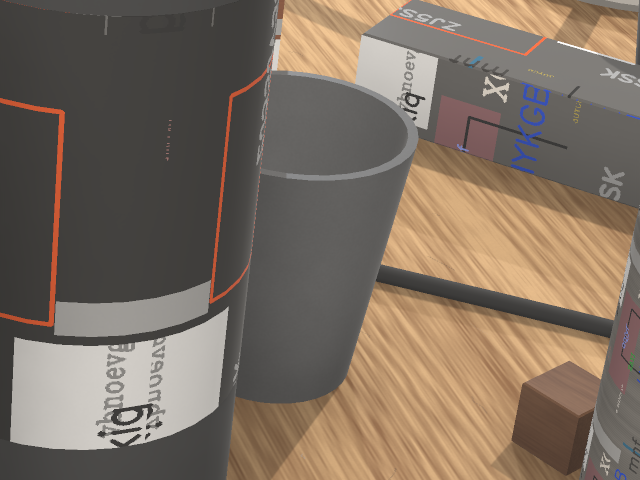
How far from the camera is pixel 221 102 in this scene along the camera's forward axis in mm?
441

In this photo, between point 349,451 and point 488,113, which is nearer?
point 349,451

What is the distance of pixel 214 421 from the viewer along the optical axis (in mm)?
495

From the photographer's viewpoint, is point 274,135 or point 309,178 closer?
point 309,178

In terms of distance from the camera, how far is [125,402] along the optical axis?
1.535ft

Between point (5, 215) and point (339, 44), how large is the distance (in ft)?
1.25

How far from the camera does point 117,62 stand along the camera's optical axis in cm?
42.1

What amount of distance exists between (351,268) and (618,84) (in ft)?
0.67

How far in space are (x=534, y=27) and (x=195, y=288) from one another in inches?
16.33

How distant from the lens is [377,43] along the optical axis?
726 millimetres

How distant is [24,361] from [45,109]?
6.7 centimetres

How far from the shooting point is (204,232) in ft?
1.50

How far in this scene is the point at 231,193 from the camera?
45.9cm

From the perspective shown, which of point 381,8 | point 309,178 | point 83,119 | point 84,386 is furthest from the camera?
point 381,8

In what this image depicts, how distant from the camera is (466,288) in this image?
0.63 metres

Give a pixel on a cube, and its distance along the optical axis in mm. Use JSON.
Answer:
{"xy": [557, 416], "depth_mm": 549}

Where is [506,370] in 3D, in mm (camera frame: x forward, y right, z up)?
(599, 58, -41)

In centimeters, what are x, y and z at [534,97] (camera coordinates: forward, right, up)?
(70.5, 7.8, 5.2)
